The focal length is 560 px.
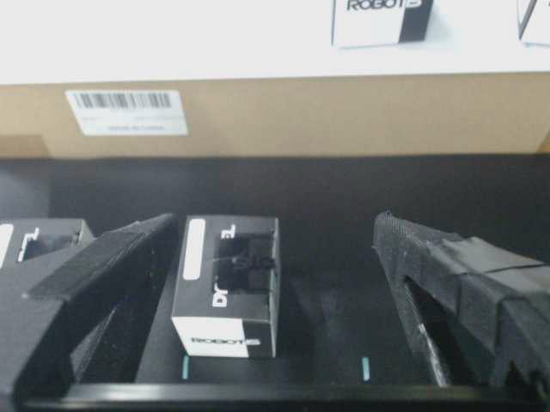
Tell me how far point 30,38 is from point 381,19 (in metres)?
0.194

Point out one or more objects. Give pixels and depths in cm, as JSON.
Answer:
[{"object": "box", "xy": [228, 284], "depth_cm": 28.2}]

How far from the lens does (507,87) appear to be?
0.342m

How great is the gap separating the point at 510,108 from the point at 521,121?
0.016 metres

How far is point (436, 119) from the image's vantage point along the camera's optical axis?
14.42 inches

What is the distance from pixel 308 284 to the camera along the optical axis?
349mm

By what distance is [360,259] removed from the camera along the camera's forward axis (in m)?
0.358

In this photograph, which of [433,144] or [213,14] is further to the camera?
[433,144]

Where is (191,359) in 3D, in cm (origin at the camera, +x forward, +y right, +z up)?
(32.0, -4.6, -8.3)

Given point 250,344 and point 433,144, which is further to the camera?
point 433,144

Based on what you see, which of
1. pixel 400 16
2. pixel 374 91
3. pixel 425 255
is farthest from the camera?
pixel 374 91

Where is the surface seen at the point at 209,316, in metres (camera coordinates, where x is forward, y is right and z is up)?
(0.273, -0.030, -0.050)

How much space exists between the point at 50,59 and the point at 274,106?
135 millimetres

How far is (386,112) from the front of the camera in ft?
1.185

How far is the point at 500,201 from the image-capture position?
1.234 ft

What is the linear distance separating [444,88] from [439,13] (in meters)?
0.052

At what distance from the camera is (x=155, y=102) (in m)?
0.356

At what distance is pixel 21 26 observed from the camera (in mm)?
321
